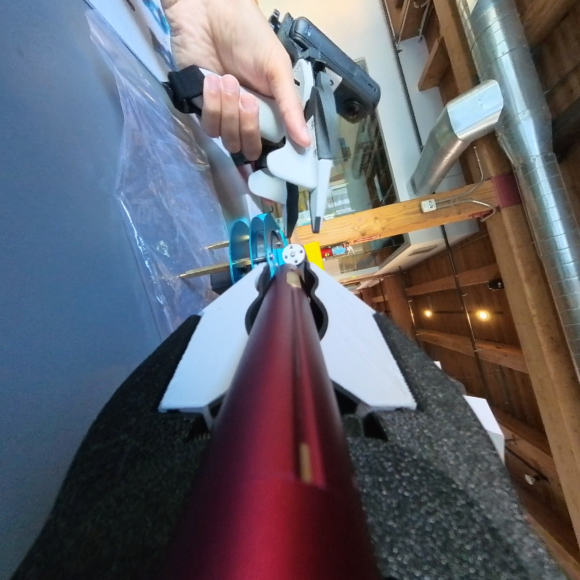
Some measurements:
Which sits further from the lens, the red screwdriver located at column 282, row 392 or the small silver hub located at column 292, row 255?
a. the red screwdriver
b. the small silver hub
b. the small silver hub

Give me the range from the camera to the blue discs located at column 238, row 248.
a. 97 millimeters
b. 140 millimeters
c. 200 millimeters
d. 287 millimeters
c. 200 millimeters

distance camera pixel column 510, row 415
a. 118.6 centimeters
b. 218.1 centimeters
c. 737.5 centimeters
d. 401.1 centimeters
d. 401.1 centimeters

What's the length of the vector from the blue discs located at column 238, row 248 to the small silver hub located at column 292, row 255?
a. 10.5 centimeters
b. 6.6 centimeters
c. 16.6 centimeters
b. 6.6 centimeters

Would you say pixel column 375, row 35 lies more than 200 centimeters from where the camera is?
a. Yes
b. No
a. Yes

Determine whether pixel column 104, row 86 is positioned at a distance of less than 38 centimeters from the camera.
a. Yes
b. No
a. Yes

